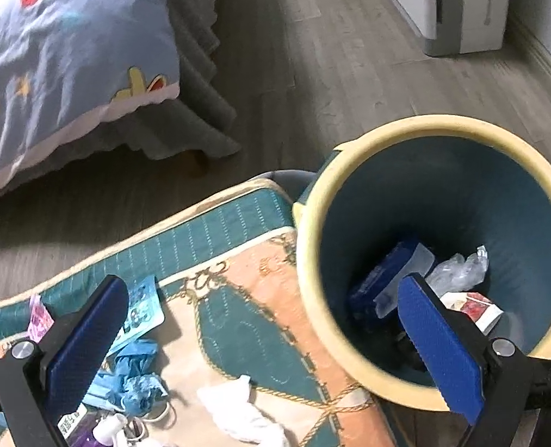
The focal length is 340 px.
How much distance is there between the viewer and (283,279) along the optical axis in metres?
0.289

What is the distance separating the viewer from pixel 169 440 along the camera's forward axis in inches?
9.82

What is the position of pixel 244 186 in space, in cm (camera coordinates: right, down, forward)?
(-3.2, -3.8, 34.4)

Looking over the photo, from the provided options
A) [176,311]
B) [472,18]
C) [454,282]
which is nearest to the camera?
[176,311]

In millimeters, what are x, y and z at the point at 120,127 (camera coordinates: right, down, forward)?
(-256, -155, 493)

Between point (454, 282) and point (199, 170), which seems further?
point (199, 170)

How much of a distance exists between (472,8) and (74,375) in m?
0.856

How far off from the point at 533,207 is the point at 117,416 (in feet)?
1.443

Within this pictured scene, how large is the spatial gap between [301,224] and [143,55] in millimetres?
276

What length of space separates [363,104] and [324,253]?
489 mm

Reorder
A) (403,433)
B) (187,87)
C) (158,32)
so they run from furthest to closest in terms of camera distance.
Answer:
(187,87), (158,32), (403,433)

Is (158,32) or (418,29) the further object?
(418,29)

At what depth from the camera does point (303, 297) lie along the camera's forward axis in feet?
0.813

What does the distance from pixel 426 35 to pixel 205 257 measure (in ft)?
2.315

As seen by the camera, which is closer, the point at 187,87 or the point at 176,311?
the point at 176,311

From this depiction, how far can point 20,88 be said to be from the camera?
39.2 centimetres

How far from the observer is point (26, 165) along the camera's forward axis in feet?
1.721

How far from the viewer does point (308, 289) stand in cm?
24.9

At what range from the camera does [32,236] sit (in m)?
0.756

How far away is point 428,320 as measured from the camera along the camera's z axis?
90mm

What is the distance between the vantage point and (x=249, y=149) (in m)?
0.684

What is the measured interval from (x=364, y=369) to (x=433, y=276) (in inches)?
9.40

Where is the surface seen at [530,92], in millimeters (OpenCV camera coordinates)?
(592, -280, 558)
